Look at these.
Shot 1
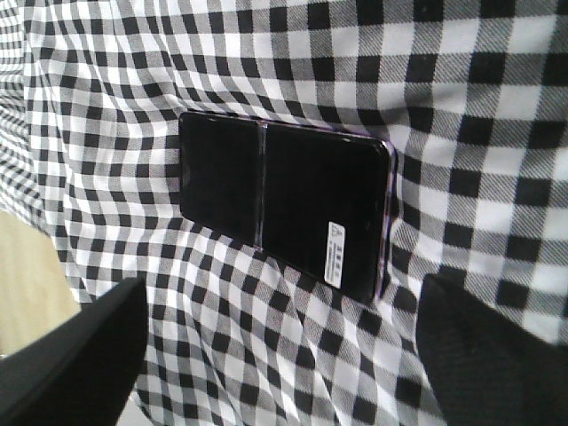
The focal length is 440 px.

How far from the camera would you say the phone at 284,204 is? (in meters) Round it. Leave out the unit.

0.23

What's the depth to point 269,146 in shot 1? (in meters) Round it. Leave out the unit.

0.23

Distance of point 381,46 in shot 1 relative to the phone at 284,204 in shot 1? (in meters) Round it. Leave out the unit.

0.10

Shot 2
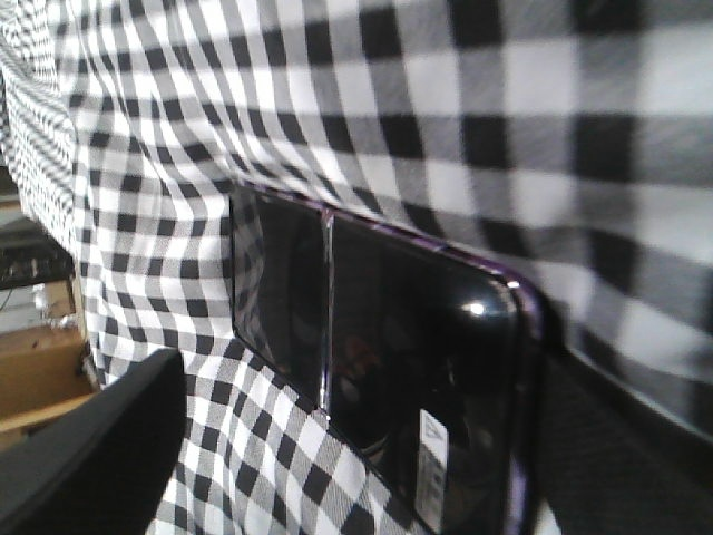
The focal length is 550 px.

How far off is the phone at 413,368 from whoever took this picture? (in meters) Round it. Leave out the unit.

0.14

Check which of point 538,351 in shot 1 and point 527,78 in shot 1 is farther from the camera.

point 527,78 in shot 1

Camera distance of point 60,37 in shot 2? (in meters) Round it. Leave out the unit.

0.29

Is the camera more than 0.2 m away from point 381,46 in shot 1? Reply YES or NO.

NO

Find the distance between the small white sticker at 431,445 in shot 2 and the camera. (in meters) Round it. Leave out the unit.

0.14

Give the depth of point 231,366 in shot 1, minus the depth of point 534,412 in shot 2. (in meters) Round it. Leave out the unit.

0.14

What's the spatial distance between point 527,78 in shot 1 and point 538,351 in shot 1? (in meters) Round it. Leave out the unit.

0.09

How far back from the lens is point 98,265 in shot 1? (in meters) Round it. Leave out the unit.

0.32

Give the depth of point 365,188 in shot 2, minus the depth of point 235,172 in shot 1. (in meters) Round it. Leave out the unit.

-0.13

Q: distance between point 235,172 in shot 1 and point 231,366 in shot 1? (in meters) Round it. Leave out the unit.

0.11

